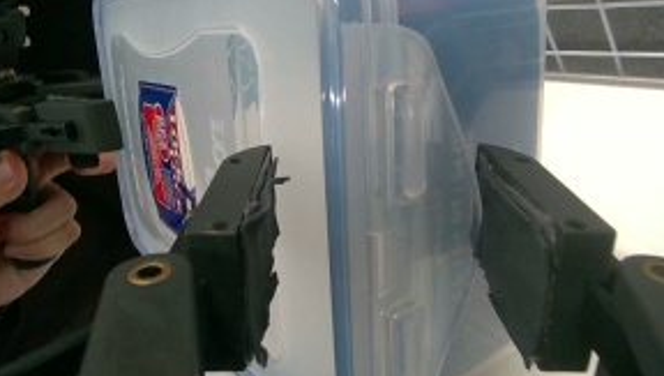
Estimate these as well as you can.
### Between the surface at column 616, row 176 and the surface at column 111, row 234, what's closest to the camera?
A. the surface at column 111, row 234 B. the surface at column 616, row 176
B. the surface at column 616, row 176

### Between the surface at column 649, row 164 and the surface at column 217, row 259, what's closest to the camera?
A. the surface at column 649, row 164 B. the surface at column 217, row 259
B. the surface at column 217, row 259

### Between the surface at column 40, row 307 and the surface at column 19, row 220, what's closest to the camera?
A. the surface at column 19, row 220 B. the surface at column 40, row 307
A. the surface at column 19, row 220

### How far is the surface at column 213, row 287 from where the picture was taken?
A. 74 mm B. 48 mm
A. 74 mm

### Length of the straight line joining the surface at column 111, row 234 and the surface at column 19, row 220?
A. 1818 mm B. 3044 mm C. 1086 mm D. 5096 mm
C. 1086 mm

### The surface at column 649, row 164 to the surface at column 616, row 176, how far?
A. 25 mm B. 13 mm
A. 25 mm

